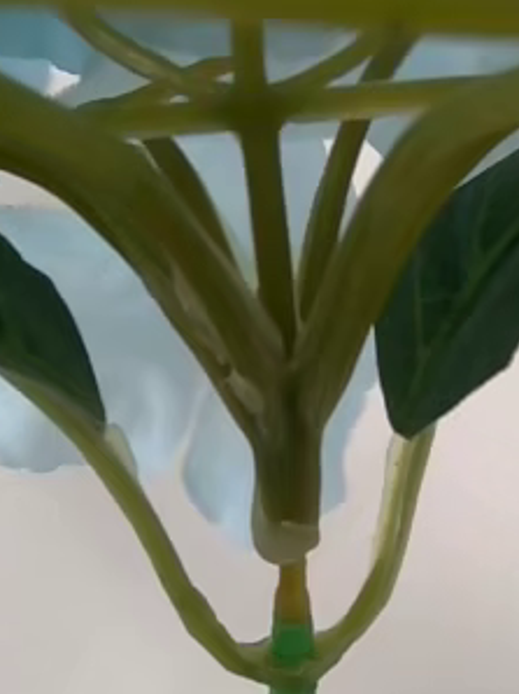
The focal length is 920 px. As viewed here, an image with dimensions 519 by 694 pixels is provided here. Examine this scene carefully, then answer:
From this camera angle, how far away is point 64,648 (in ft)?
1.190

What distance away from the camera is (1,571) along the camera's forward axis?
1.280 ft

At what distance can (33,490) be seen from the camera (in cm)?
39.1

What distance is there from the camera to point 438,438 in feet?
0.995

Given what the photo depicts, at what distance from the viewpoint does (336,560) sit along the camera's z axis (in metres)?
0.309

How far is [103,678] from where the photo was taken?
349 millimetres

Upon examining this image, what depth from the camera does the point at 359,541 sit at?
1.006 feet

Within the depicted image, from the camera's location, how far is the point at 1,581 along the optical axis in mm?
389

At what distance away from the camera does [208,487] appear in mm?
344
